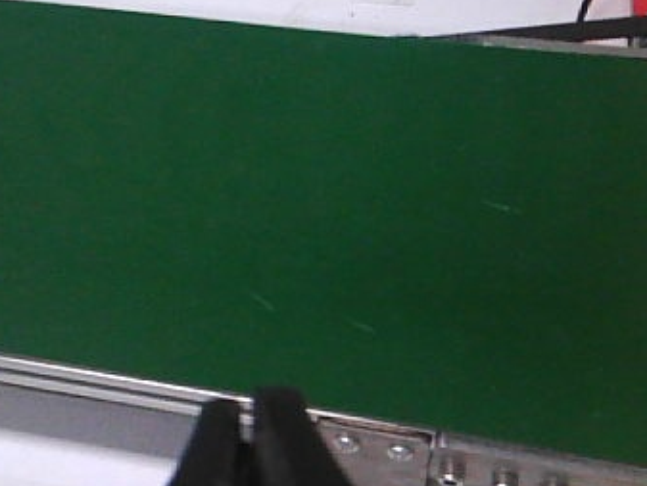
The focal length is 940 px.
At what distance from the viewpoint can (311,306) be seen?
292 millimetres

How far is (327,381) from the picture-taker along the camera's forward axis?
11.00 inches

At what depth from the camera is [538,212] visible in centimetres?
30.8

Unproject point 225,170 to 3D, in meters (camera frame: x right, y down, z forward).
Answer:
(-0.033, -0.025, 0.319)

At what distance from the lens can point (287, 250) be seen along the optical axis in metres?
0.302

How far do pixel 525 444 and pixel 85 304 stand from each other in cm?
13.7

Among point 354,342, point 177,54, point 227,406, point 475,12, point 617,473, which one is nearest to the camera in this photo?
point 227,406

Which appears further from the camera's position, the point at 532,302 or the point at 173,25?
the point at 173,25

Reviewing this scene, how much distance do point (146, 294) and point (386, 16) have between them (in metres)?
0.214

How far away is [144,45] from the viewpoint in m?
0.348

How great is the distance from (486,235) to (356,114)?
0.063 metres

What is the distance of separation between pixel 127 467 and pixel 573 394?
0.159m

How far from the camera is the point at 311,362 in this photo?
0.282m

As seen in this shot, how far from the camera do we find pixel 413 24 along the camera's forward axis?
0.445 metres

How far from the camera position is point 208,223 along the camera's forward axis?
0.308m

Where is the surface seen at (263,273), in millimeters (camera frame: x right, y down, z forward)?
(-19, 10, 298)

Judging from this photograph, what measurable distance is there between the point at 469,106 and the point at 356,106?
3.9 centimetres

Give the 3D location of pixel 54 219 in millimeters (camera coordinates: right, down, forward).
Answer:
(-90, -8, 310)

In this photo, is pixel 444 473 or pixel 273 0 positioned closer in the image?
pixel 444 473

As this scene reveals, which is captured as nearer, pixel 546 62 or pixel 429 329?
pixel 429 329

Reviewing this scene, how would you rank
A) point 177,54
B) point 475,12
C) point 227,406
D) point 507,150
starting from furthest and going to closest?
point 475,12
point 177,54
point 507,150
point 227,406

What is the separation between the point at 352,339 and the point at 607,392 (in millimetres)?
73

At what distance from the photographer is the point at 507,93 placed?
332 millimetres
